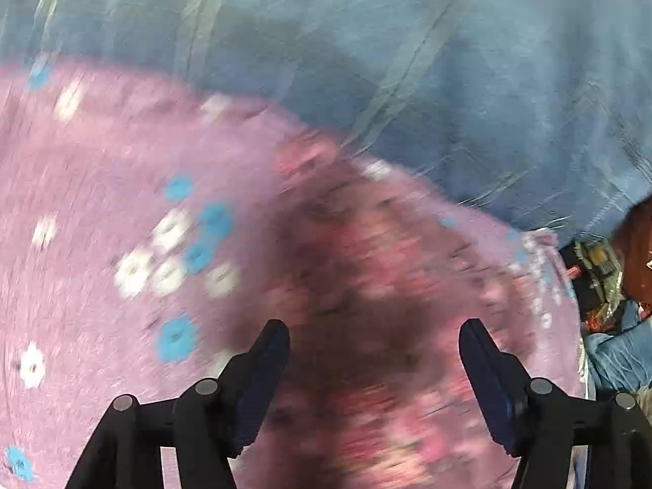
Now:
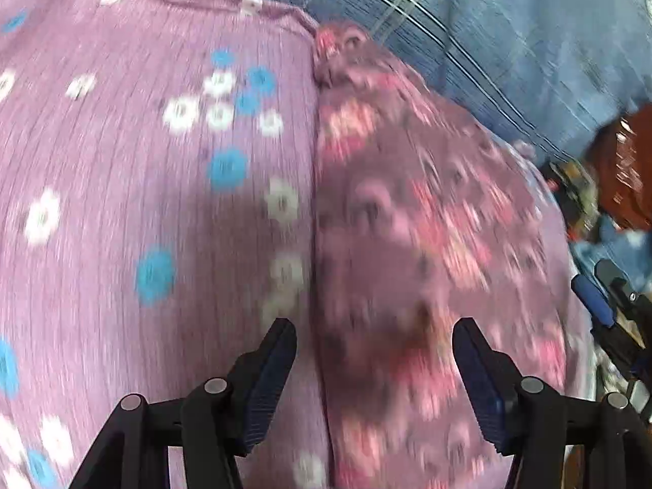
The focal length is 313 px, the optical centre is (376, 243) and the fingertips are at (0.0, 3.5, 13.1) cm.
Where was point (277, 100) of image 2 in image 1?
[233, 245]
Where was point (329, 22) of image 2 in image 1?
[294, 135]
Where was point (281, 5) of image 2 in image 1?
[250, 104]
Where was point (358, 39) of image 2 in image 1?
[320, 160]
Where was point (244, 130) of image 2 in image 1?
[193, 293]
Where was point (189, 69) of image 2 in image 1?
[144, 208]
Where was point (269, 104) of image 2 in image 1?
[223, 255]
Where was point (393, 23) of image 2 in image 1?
[384, 118]
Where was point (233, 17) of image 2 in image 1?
[194, 126]
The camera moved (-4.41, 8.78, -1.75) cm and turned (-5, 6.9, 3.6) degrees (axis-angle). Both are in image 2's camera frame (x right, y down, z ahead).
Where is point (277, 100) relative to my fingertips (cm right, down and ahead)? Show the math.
In image 1: (233, 245)
Lens distortion: too large to triangulate
Depth by eye ≈ 18.8 cm
Right of the camera ≈ -6.7 cm
Down from the camera ≈ -9.7 cm
From the fingertips = (right, down, depth) − fingertips = (-6.7, -9.7, 18.8) − (0.0, 3.5, 13.1) = (-6.7, -13.2, 5.7) cm
Would the fingertips close on that exact spot? no
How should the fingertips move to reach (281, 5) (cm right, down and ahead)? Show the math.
In image 1: (250, 104)
Lens distortion: too large to triangulate
Depth by eye ≈ 19.9 cm
Right of the camera ≈ -8.1 cm
Down from the camera ≈ -20.2 cm
From the fingertips = (right, down, depth) − fingertips = (-8.1, -20.2, 19.9) − (0.0, 3.5, 13.1) = (-8.1, -23.7, 6.8) cm
Would the fingertips close on that exact spot? no
